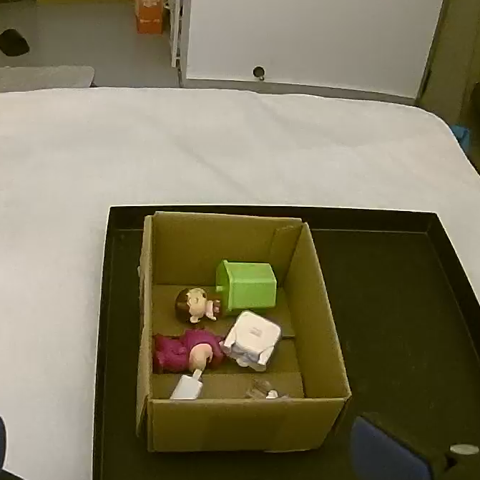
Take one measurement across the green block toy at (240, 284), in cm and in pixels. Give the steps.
Real size ≈ 5.5 cm
Edge pixels: (217, 287), (276, 282)
Size in the image = √((276 - 217)² + (287 - 282)²) = 59 px
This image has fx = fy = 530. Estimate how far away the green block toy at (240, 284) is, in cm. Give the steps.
Distance from the camera = focal length × real size / size in the image = 530 × 5.5 / 59 = 49.4 cm
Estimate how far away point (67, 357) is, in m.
0.49
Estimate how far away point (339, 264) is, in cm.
58.0
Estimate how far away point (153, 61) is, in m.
1.97
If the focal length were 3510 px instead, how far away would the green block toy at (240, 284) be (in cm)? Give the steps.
Distance from the camera = focal length × real size / size in the image = 3510 × 5.5 / 59 = 327.2 cm
